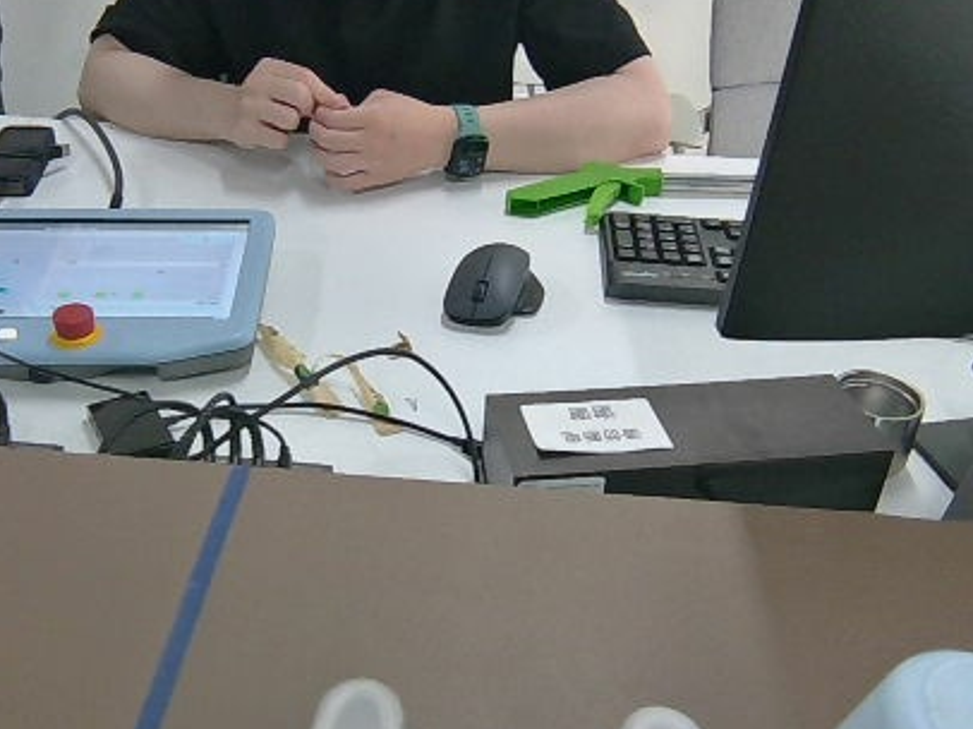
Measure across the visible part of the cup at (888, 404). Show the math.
Physical size ≈ 5.7 cm
Edges: (869, 369), (912, 447)
Size in the image = √((912 − 869)² + (447 − 369)²) = 89 px
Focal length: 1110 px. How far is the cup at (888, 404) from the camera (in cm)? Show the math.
Distance = focal length × physical size / size in the image = 1110 × 5.7 / 89 = 71.1 cm
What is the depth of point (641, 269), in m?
0.920
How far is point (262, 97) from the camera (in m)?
1.024
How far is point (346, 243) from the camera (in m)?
0.980
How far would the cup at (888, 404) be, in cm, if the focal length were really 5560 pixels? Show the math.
Distance = focal length × physical size / size in the image = 5560 × 5.7 / 89 = 356.1 cm
